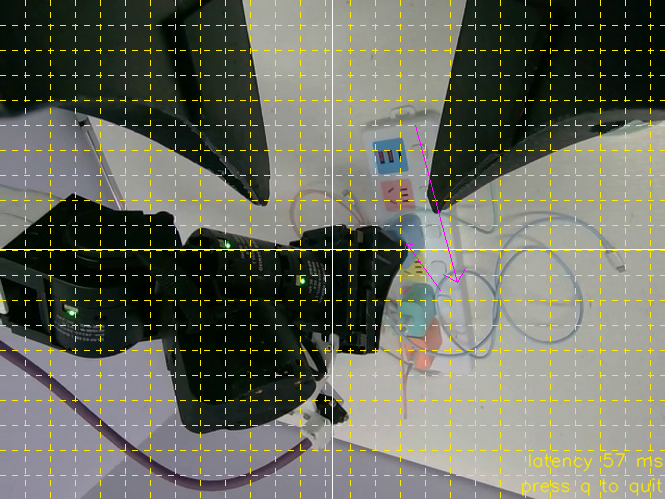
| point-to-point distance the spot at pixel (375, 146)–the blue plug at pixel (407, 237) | 10.0 cm |
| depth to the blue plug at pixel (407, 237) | 39.7 cm |
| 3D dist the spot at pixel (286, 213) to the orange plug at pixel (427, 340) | 24.8 cm |
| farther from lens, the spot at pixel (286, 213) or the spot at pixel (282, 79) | the spot at pixel (286, 213) |
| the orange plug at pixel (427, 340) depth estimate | 44.8 cm |
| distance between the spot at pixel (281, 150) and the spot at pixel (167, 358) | 33.7 cm |
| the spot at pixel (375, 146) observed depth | 41.4 cm |
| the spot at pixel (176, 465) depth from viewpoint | 76.6 cm |
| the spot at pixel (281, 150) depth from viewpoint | 51.3 cm |
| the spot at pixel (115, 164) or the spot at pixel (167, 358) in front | the spot at pixel (167, 358) |
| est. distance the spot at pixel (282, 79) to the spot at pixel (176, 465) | 71.8 cm |
